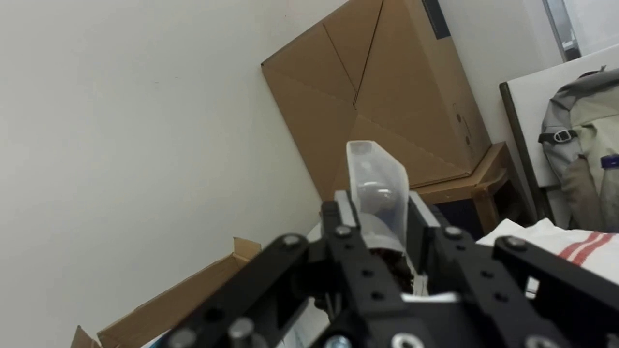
* **farthest of the point at (x=230, y=321) and the point at (x=546, y=204):** point at (x=546, y=204)
* **front-most of the point at (x=500, y=55), the point at (x=93, y=184):** point at (x=93, y=184)
* **depth reading for the point at (x=283, y=255) (inches):** 4.4
* **the point at (x=409, y=83) depth (from camera) (inches):** 39.3
* **line length the point at (x=230, y=321) to the point at (x=475, y=38) (inches):** 49.9
* **Euclidean the point at (x=546, y=204)–the point at (x=283, y=255) (inches):** 46.1
* **3D dist the point at (x=500, y=55) to the point at (x=409, y=83) (inches):** 14.3
